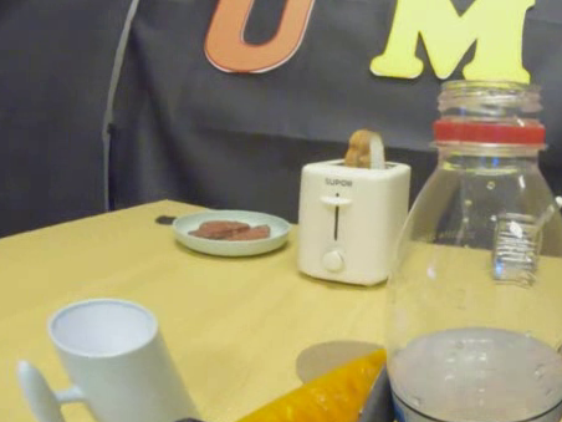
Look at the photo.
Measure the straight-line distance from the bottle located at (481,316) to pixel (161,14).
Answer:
about 125.9 centimetres
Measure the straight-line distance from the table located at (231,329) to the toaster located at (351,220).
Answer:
about 20.4 centimetres
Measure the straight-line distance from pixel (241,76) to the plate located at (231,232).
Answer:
about 47.4 centimetres
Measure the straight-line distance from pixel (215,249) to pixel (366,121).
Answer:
about 44.8 centimetres
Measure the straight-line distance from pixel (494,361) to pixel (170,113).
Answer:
about 106.2 centimetres
